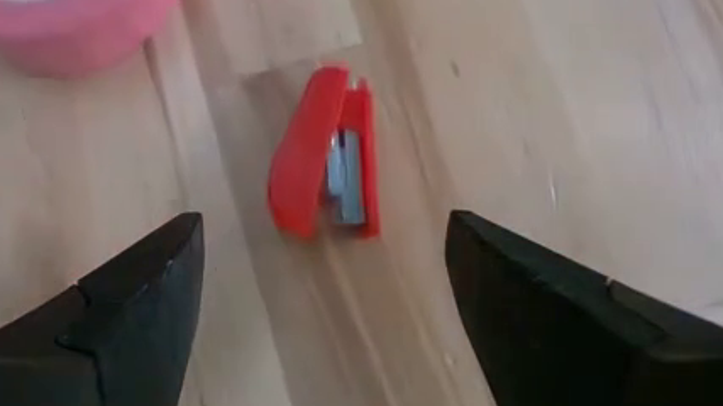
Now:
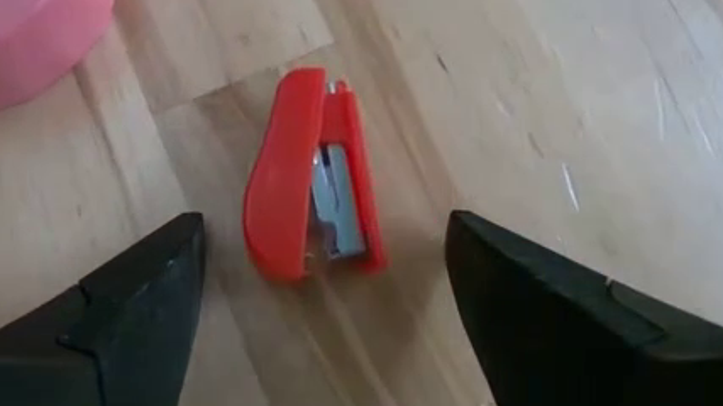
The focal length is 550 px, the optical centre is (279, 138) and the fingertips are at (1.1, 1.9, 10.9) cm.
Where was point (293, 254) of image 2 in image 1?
[306, 218]
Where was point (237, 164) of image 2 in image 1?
[269, 139]
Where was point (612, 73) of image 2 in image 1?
[606, 93]
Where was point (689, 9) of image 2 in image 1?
[687, 41]
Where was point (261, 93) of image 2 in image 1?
[296, 80]
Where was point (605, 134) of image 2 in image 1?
[591, 145]
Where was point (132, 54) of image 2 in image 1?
[192, 37]
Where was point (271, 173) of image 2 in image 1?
[294, 151]
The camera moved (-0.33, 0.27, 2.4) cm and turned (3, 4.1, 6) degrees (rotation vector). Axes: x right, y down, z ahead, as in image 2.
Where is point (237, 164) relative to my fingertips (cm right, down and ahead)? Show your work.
Same point in image 1: (269, 139)
Lens distortion: small
With the camera's turn undone = (269, 139) rotated by (-3, -4.1, -6) degrees = (231, 171)
Disparity in y = 171 - 164 = 7 px, too small to triangulate
Depth ≈ 12.1 cm
Right of the camera = (x - centre x) * depth / focal length = (237 - 279) * 12.1 / 550 = -0.9 cm
Down from the camera = (y - centre y) * depth / focal length = (164 - 138) * 12.1 / 550 = 0.6 cm
From the fingertips = (right, down, depth) - fingertips = (-0.9, 0.6, 12.1) - (1.1, 1.9, 10.9) = (-2.0, -1.3, 1.2) cm
Between the fingers? no
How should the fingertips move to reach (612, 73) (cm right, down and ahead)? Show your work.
Same point in image 1: (606, 93)
Lens distortion: small
With the camera's turn undone = (606, 93) rotated by (-3, -4.1, -6) degrees = (549, 93)
Disparity in x = 549 - 612 = -63 px
Pixels from centre = 549 - 279 = 270 px
Depth = (focal length * move right - pixels from centre * move ahead) / disparity = (550 * (-0.33) - 270 * 2.4) / (-63) = (-181.5 - 648) / (-63) = -829.5 / (-63) = 13.2 cm
Right of the camera = (x - centre x) * depth / focal length = (612 - 279) * 13.2 / 550 = 8.0 cm
Down from the camera = (y - centre y) * depth / focal length = (73 - 138) * 13.2 / 550 = -1.6 cm
From the fingertips = (right, down, depth) - fingertips = (8.0, -1.6, 13.2) - (1.1, 1.9, 10.9) = (6.9, -3.5, 2.3) cm
Between the fingers? no
